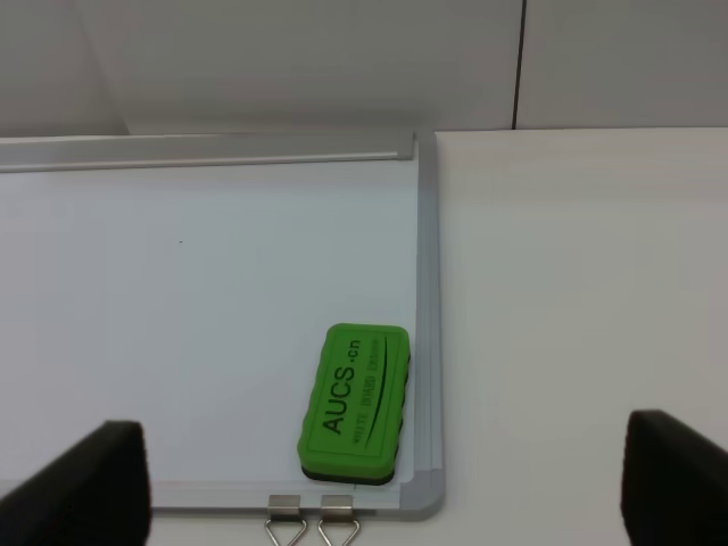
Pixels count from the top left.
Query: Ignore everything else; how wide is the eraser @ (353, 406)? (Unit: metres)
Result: About 0.06 metres, judging by the image.
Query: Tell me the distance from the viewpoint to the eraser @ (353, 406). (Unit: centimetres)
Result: 42 centimetres or so.
